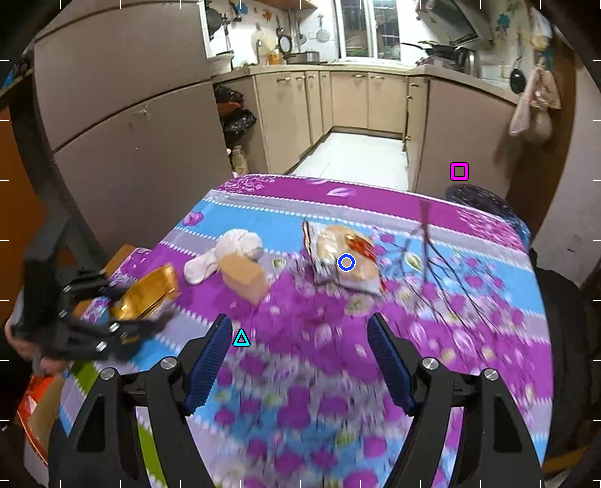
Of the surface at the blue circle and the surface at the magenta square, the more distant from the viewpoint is the surface at the magenta square.
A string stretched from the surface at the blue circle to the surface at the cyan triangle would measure 12 cm.
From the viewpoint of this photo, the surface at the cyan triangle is 21 cm away.
